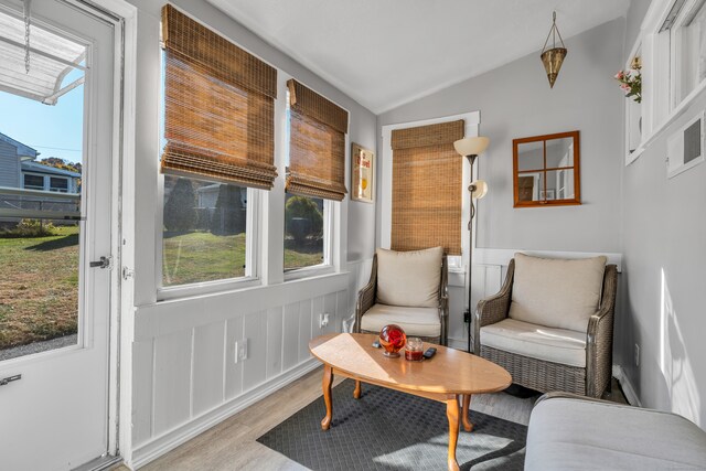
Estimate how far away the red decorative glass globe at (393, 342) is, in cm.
190.7
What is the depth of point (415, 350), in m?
1.860
